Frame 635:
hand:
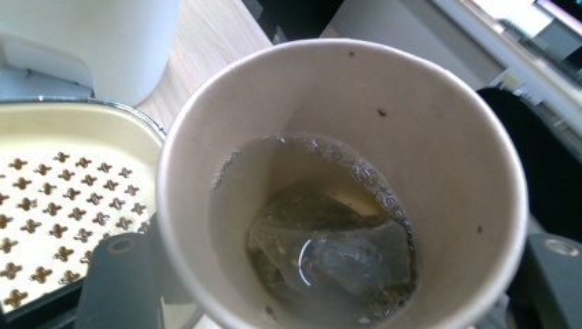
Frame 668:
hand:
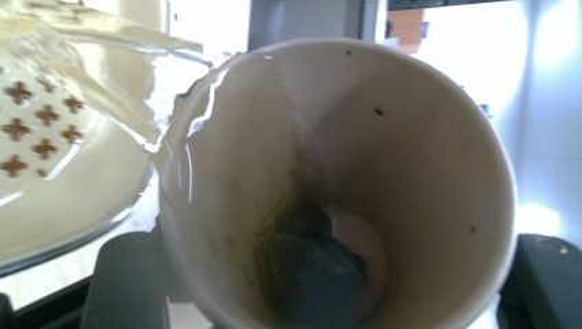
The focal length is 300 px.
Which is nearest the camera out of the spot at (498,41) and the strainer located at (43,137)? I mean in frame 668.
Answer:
the strainer located at (43,137)
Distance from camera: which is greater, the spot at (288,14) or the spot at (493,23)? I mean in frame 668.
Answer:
the spot at (493,23)
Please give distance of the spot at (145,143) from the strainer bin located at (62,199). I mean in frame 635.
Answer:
approx. 5.0 centimeters
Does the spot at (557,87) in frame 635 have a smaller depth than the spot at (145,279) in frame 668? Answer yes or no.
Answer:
no
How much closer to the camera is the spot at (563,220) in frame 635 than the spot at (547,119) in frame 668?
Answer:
187.9 centimeters
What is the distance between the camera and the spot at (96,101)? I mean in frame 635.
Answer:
approx. 16.8 centimeters
